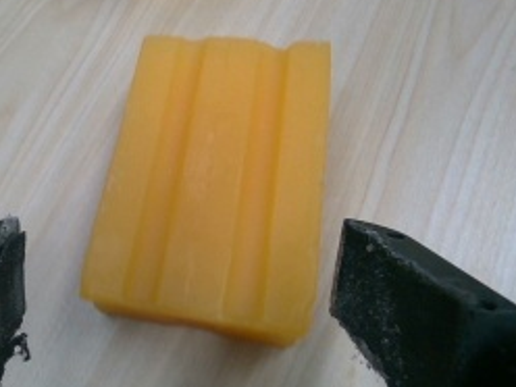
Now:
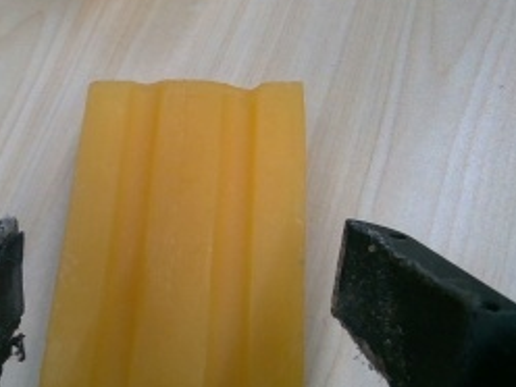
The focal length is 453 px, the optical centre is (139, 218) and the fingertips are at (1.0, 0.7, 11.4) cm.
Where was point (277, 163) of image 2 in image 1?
[304, 106]
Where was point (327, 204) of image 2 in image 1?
[341, 176]
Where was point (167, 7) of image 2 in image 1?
out of view
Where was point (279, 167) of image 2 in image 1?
[305, 109]
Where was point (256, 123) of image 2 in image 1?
[288, 74]
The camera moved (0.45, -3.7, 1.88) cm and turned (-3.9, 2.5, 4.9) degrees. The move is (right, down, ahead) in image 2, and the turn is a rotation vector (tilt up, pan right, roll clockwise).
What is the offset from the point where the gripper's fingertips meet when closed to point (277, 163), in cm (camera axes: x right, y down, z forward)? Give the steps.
Match in image 1: (304, 106)
Lens distortion: small
Corrected for the turn = (304, 106) rotated by (3.9, -2.5, -4.9) degrees = (274, 62)
Disparity in y = 62 - 163 = -101 px
Pixels from centre = 62 - 218 = -156 px
Depth = (focal length * move down - pixels from centre * move ahead) / disparity = (453 * (-3.7) - (-156) * 1.88) / (-101) = (-1676.1 - (-293.28)) / (-101) = -1382.82 / (-101) = 13.7 cm
Right of the camera = (x - centre x) * depth / focal length = (277 - 139) * 13.7 / 453 = 4.2 cm
Down from the camera = (y - centre y) * depth / focal length = (163 - 218) * 13.7 / 453 = -1.7 cm
From the fingertips = (right, down, depth) - fingertips = (4.2, -1.7, 13.7) - (1.0, 0.7, 11.4) = (3.2, -2.4, 2.3) cm
Between the fingers? no
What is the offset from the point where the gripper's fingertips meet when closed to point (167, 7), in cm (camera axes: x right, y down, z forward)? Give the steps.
Match in image 1: out of view, so can't triangulate
Estimated depth ≈ 19.7 cm
Right of the camera = (x - centre x) * depth / focal length = (167 - 139) * 19.7 / 453 = 1.2 cm
Down from the camera = (y - centre y) * depth / focal length = (7 - 218) * 19.7 / 453 = -9.2 cm
From the fingertips = (right, down, depth) - fingertips = (1.2, -9.2, 19.7) - (1.0, 0.7, 11.4) = (0.2, -9.9, 8.3) cm
Between the fingers? no
